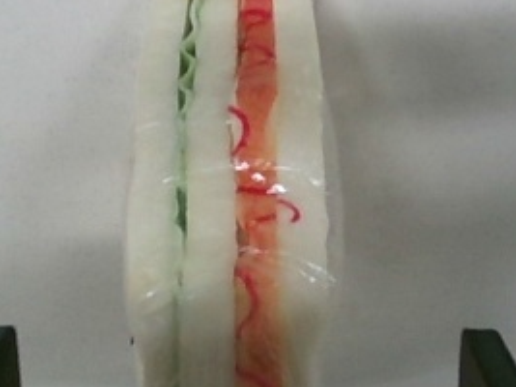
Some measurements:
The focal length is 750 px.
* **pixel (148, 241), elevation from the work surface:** 7.1cm
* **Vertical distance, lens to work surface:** 23.9cm
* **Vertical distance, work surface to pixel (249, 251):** 7.3cm
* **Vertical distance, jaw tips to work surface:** 9.0cm
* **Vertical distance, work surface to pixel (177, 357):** 9.2cm
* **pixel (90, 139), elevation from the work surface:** 0.0cm
